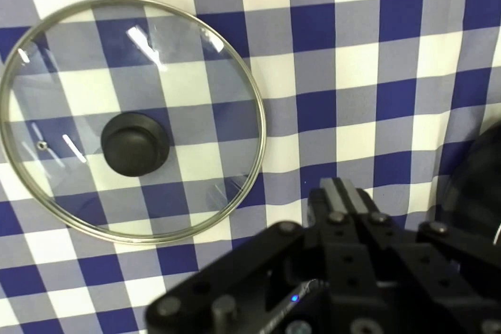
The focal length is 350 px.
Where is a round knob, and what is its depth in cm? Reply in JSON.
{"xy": [135, 141], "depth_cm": 30.0}
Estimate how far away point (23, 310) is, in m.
0.42
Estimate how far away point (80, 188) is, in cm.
36.4
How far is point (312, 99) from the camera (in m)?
0.36
